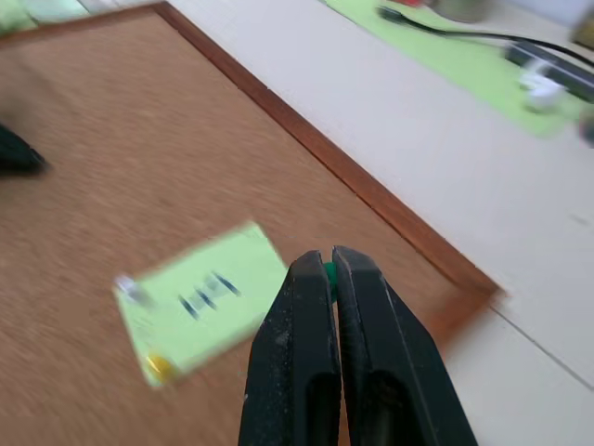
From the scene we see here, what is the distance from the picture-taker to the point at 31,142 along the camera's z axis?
22.1 cm

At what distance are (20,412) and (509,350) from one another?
21.0 centimetres

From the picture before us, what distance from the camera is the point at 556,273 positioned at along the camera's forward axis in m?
0.201

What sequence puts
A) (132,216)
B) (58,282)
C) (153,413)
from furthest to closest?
(132,216) → (58,282) → (153,413)

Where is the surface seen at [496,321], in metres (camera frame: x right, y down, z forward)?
(0.102, 0.049, 0.181)

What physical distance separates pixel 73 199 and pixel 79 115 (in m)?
0.075

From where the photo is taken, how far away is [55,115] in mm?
238

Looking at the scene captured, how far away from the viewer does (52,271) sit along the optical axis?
0.563 ft

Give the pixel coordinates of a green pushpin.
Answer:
(329, 271)

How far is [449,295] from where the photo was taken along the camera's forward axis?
0.183 meters

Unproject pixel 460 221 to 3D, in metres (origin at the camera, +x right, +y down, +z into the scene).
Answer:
(0.100, -0.001, 0.218)

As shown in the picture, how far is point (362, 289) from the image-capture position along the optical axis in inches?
2.94

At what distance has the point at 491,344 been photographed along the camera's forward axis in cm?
17.4

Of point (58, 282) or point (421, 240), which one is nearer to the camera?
point (58, 282)

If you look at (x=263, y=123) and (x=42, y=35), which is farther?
(x=42, y=35)

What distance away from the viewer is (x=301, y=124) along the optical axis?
0.831ft

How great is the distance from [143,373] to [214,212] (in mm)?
88

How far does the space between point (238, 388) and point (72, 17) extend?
0.348m
